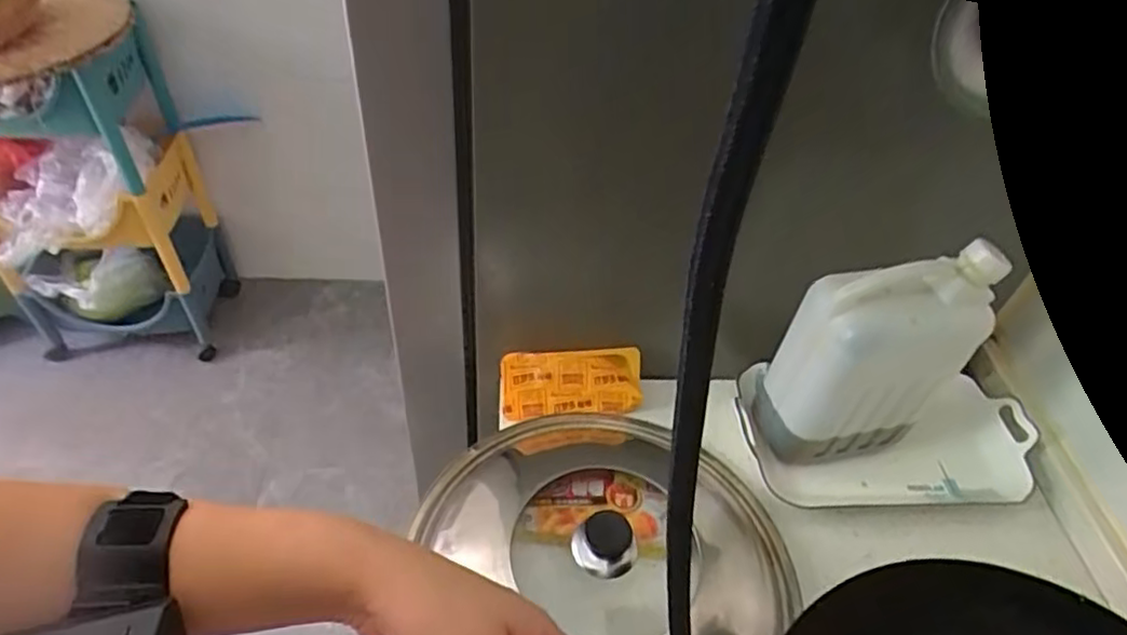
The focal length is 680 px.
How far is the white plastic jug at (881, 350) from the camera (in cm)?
64.5
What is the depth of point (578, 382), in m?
0.730
